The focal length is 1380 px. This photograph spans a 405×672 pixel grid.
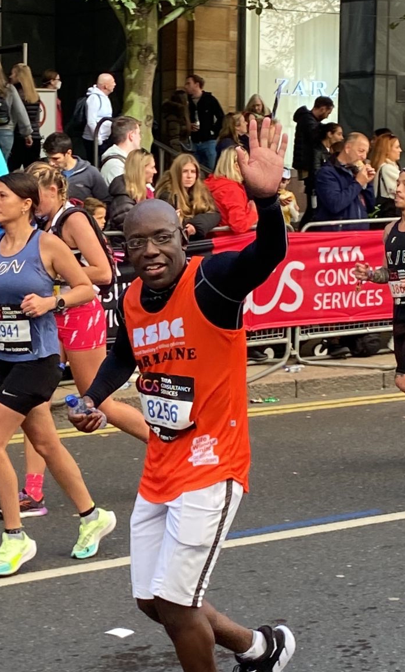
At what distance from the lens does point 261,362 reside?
12.2 meters

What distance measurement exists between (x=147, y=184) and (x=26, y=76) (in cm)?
338

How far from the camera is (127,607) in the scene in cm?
614

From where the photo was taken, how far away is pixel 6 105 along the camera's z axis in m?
13.4

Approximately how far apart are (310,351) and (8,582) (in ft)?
21.1

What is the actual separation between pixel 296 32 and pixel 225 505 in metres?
17.0

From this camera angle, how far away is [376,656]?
17.9 ft

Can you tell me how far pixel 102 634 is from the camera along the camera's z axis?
5779 millimetres

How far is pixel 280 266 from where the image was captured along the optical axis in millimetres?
11744

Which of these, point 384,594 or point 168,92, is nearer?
point 384,594

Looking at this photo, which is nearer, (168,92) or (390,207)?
(390,207)

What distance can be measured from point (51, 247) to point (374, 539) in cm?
227

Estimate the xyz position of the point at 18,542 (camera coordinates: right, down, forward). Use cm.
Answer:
(-89, 99, 663)

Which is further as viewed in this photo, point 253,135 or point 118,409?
point 118,409

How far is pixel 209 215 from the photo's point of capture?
448 inches

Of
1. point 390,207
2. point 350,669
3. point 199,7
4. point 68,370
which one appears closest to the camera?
point 350,669

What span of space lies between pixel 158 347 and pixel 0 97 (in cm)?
927

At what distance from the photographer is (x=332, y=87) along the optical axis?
21.2m

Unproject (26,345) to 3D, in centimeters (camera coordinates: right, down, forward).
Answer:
(-87, 5, 684)

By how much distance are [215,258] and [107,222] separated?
6.93 metres

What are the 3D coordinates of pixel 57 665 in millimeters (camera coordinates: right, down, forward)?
(-572, 1296, 5413)

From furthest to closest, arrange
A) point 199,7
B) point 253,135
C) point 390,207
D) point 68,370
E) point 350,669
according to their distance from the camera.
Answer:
point 199,7, point 390,207, point 68,370, point 350,669, point 253,135

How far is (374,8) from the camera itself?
841 inches
